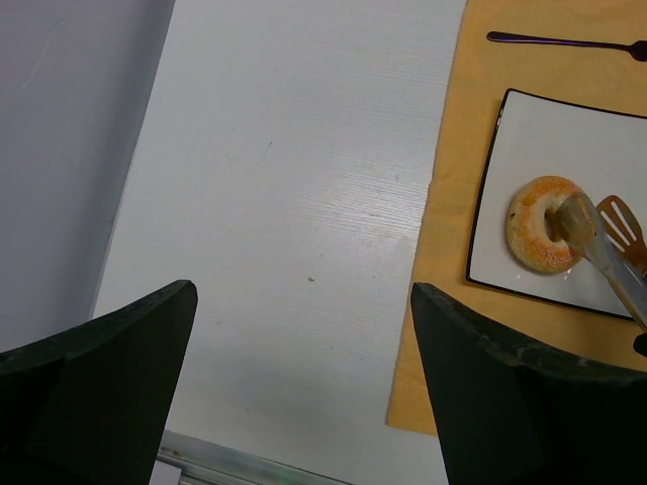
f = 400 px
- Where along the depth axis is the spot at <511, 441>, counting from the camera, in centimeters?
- 7.4 cm
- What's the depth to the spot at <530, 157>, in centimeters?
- 43.0 cm
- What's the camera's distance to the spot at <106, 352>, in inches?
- 3.5 in
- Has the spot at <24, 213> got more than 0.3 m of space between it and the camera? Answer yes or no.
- Yes
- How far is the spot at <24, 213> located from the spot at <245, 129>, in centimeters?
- 25.6 cm
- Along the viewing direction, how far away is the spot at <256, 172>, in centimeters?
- 48.1 cm
